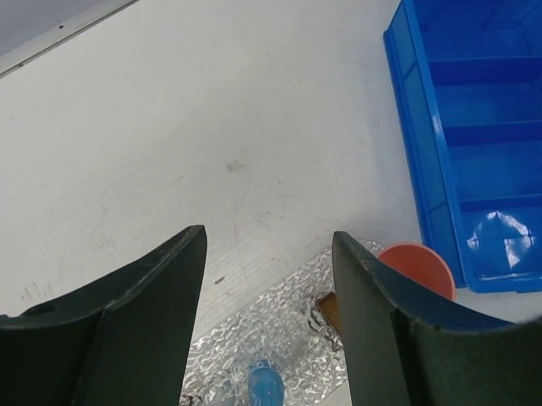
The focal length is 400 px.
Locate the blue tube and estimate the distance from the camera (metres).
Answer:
(266, 396), 0.288 metres

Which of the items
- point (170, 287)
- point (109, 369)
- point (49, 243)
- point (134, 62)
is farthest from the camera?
point (134, 62)

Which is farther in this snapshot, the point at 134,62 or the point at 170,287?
the point at 134,62

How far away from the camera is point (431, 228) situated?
1.407ft

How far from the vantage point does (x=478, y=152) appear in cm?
47.6

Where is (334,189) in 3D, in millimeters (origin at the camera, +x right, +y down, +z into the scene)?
(74, -16, 460)

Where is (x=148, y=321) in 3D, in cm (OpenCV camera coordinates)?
(-2.8, 2.7, 9.1)

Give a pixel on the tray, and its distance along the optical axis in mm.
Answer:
(283, 324), 419 mm

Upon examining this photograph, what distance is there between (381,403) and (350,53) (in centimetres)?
49.5

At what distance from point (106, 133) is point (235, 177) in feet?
0.529

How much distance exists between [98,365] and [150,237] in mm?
384

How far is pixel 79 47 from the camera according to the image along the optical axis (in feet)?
1.601

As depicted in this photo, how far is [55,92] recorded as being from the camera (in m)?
0.473

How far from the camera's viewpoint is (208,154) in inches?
18.23

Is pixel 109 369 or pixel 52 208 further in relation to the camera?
pixel 52 208

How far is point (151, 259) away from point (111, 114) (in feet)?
1.351

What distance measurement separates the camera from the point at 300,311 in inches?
16.61

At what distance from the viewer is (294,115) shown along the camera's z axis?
0.481 meters

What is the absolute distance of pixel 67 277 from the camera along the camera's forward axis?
0.422 m
